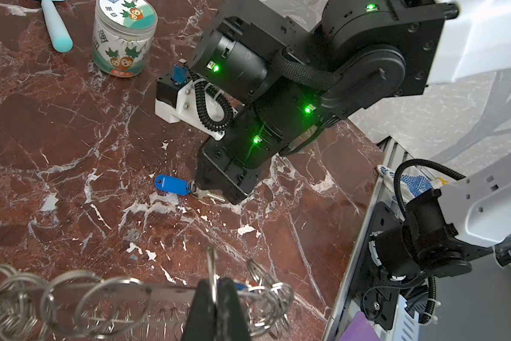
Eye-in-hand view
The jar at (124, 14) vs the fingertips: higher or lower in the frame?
higher
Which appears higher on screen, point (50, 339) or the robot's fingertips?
the robot's fingertips
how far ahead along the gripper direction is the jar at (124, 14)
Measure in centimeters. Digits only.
36.4
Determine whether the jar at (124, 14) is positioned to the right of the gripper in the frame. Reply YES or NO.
NO
